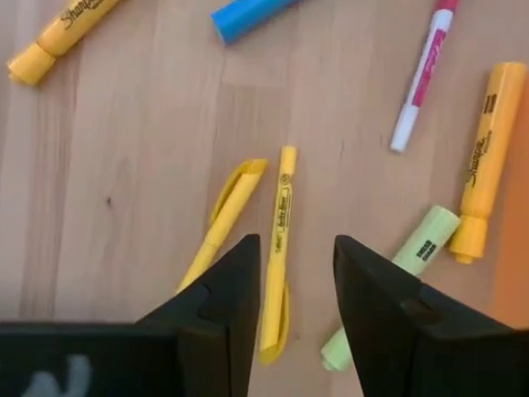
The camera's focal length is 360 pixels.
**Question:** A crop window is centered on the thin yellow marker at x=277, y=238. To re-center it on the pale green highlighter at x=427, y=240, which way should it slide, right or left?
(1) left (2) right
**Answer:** (2) right

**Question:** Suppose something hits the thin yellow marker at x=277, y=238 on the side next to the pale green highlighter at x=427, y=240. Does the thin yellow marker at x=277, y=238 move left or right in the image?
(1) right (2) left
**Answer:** (2) left

